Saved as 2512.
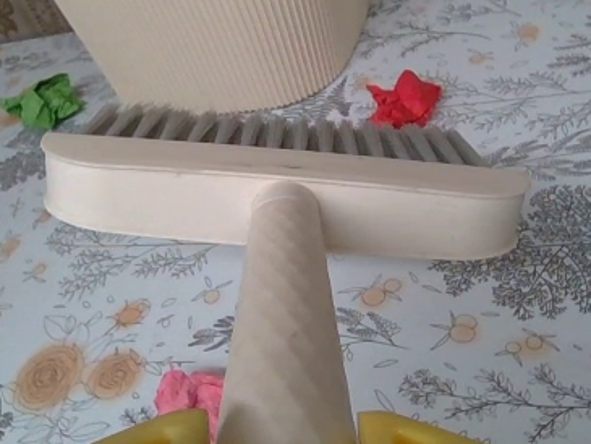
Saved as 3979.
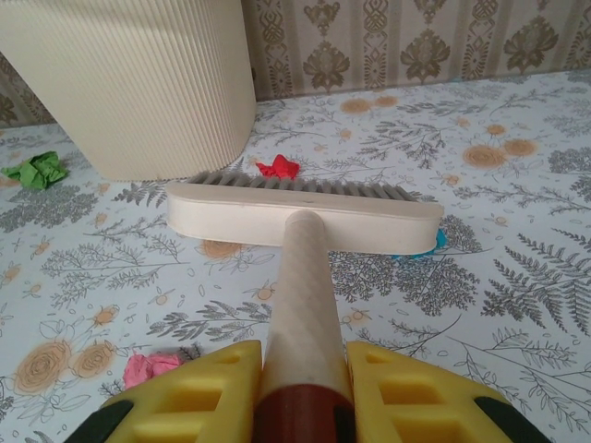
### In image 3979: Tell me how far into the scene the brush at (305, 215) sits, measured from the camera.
About 0.181 m

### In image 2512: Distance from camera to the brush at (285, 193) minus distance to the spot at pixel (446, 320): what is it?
About -0.122 m

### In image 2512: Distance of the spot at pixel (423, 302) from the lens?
About 0.309 m

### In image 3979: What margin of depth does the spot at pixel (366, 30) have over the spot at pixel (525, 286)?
About 0.225 m

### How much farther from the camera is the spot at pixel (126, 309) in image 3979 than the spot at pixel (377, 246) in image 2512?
0.110 m

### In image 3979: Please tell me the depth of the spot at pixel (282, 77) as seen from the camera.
About 0.549 m

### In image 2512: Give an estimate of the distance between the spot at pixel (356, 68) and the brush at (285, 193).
About 0.309 m

